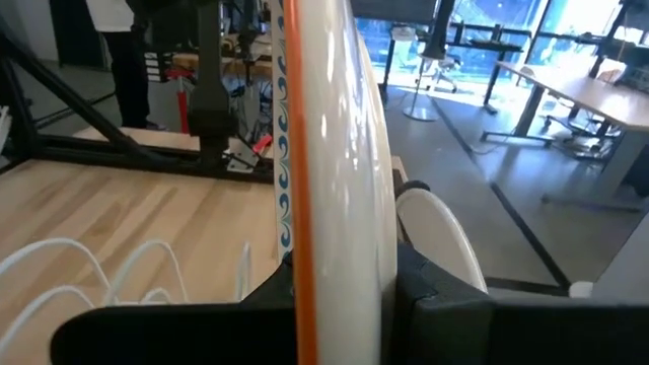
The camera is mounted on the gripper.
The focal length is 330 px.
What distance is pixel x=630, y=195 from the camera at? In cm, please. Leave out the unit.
242.9
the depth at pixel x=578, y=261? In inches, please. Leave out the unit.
70.8
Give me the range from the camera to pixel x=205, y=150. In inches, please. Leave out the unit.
24.8
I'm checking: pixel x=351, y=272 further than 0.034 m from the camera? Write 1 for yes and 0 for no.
1
